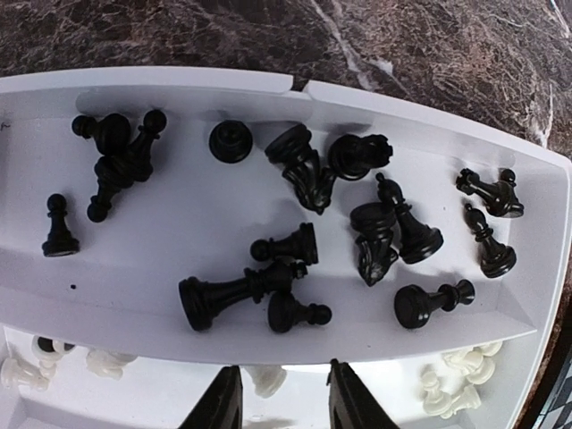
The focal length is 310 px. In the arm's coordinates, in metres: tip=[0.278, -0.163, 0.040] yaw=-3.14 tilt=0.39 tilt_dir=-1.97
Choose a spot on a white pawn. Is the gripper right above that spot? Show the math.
White pawn: pixel (269, 377)
Going straight down, the gripper lands at: (275, 344)
Gap right in the picture ≈ -0.004 m
Gap up in the picture ≈ -0.008 m
Picture right, in the arm's axes = (cos(yaw), sin(yaw)) = (cos(-3.14), sin(-3.14)) = (-1.000, -0.002)
Picture up, in the arm's axes = (-sin(yaw), cos(yaw)) = (0.002, -1.000)
Move = gap right · picture right + gap up · picture up = -0.004 · (-1.000, -0.002) + (-0.008) · (0.002, -1.000) = (0.004, 0.008) m
New position = tip + move = (0.278, -0.163) + (0.004, 0.008) = (0.282, -0.155) m
Length of the move = √(0.004² + 0.008²) = 0.009 m
Lined up (within 0.02 m)? 0.009 < 0.02, so yes
